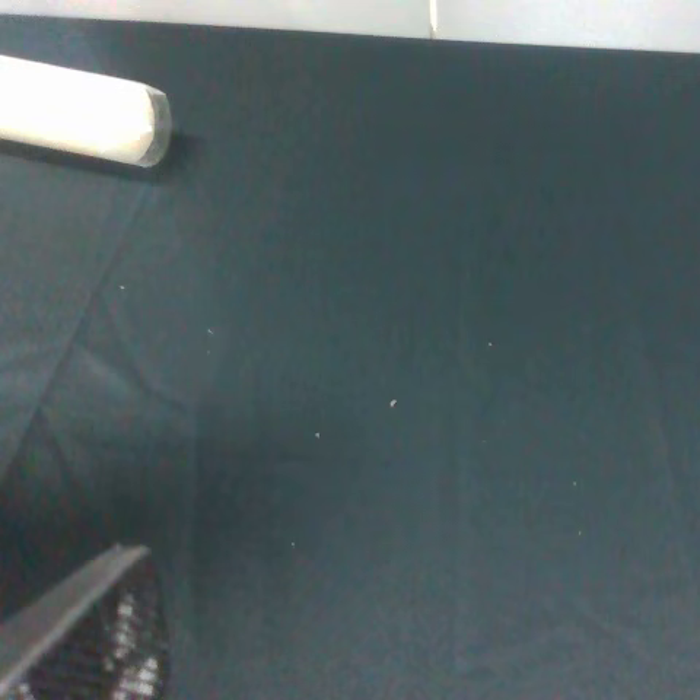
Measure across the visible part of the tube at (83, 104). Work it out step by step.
True size ≈ 4.9 cm
Opposite edges: (74, 153), (90, 73)
Size in pixels = √((90 - 74)² + (153 - 73)²) = 82 px
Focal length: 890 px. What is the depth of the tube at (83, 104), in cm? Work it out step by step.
Depth = focal length · true size / size in pixels = 890 · 4.9 / 82 = 53.2 cm
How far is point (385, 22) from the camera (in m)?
0.642
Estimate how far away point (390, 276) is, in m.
0.499
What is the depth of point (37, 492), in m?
0.413
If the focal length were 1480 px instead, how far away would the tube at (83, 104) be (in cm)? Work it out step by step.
Depth = focal length · true size / size in pixels = 1480 · 4.9 / 82 = 88.4 cm
